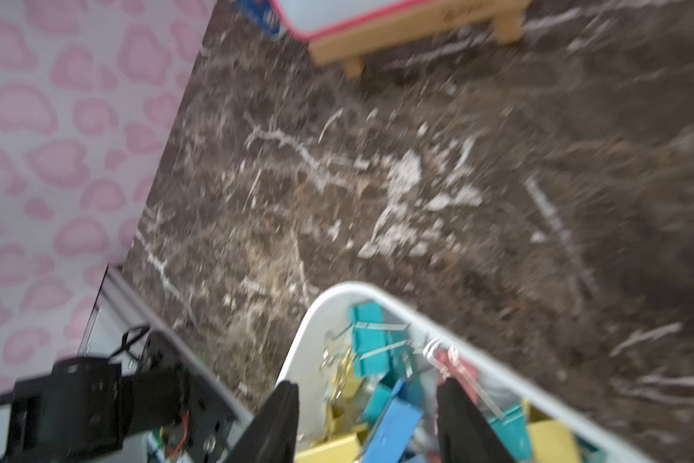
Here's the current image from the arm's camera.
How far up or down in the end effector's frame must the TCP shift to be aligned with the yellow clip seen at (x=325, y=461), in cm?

14.2 cm down

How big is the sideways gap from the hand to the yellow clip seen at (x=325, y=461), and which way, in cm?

2.7 cm to the left

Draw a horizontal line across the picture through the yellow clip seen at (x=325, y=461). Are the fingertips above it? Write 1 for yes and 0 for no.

1

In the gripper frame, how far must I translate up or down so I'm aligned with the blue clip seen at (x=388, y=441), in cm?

11.4 cm down

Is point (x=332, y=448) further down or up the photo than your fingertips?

down

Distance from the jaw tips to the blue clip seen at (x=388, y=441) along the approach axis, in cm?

~5.3 cm

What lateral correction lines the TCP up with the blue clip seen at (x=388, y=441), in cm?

1.5 cm to the right

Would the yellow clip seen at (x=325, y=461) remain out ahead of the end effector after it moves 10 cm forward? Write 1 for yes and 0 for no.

0

